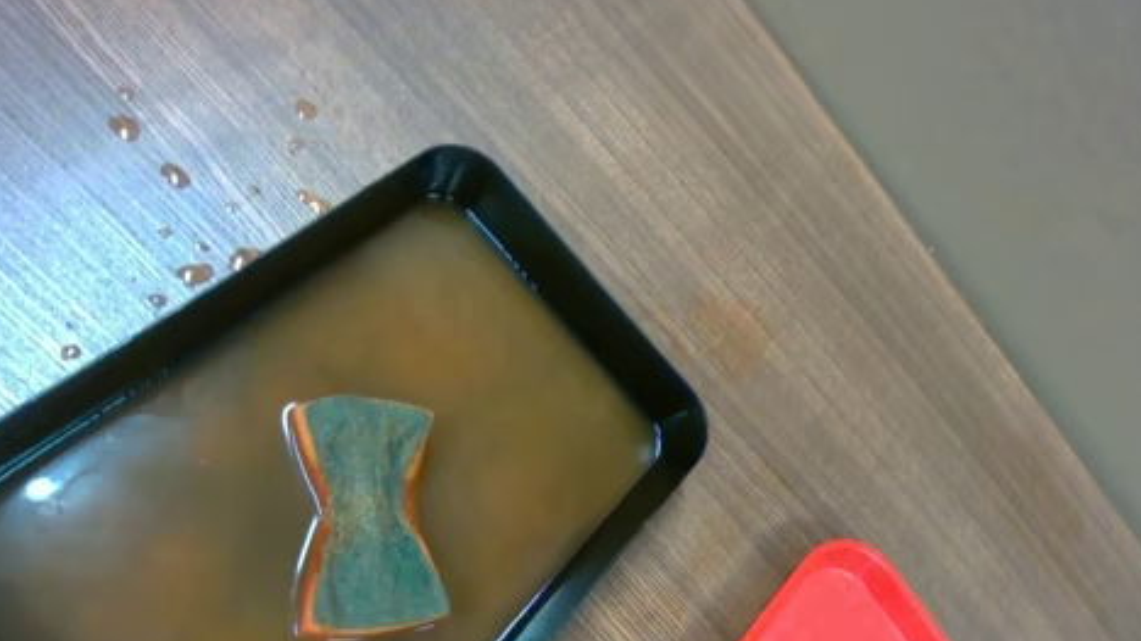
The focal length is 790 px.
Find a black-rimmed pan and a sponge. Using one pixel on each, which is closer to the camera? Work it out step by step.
Black-rimmed pan: at (674, 427), depth ≈ 39.6 cm
Sponge: at (369, 515), depth ≈ 30.3 cm
Compare the depths: 30.3 < 39.6
Closer to the camera: sponge
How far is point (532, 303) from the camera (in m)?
0.393
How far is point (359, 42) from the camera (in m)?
0.389
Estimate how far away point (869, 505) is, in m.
0.482
